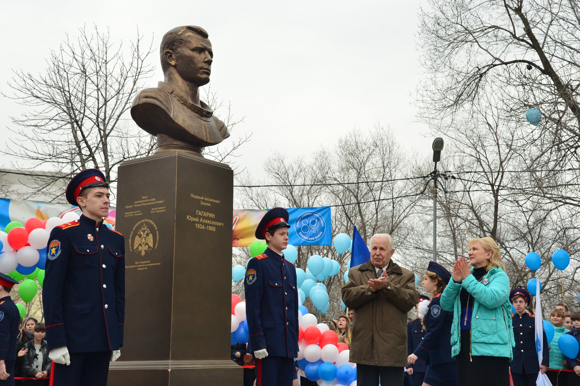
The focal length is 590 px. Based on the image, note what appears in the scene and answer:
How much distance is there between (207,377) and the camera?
518 centimetres

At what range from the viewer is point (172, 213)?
17.5 feet

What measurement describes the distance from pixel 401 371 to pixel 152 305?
7.77 feet

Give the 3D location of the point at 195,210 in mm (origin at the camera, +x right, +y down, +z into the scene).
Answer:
(-889, 170, 5543)

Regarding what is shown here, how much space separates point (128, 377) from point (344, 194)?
25781 mm

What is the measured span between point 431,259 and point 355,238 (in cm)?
1496

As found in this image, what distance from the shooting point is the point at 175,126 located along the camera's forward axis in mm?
5824

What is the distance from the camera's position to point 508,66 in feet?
42.7

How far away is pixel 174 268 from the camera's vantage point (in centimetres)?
524

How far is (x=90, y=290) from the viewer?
420 cm

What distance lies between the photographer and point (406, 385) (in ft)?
32.6

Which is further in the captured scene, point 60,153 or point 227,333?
point 60,153

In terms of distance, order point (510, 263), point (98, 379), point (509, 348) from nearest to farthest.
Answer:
point (98, 379) < point (509, 348) < point (510, 263)

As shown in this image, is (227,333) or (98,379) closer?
(98,379)

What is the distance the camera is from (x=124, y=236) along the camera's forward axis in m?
5.69

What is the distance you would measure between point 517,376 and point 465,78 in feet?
25.2

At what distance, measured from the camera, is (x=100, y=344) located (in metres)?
4.12

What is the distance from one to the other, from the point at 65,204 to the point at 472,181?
12047 millimetres

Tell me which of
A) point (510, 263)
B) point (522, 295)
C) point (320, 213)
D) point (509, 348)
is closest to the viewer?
point (509, 348)

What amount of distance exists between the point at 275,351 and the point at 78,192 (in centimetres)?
227

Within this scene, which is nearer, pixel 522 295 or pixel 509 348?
pixel 509 348

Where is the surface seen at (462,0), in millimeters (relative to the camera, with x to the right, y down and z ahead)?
(4106, -4579, 13977)

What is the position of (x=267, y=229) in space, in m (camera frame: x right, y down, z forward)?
(-0.22, 0.37, 5.95)
